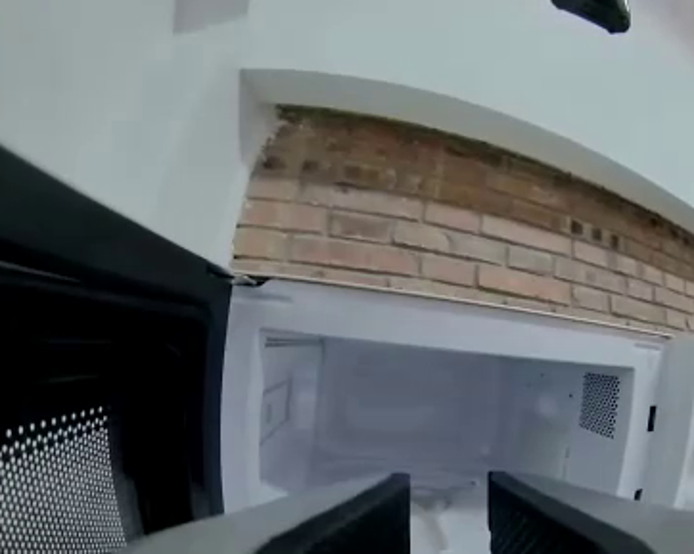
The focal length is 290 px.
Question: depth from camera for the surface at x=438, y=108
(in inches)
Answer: roughly 19.7 inches

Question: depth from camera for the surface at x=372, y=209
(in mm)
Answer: roughly 576 millimeters

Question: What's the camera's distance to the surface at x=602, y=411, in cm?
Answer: roughly 16.4 centimeters

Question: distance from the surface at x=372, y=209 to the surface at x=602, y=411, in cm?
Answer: roughly 50.7 centimeters

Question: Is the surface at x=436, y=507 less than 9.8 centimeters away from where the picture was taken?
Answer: no

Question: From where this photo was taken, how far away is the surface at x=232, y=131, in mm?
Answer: roughly 534 millimeters

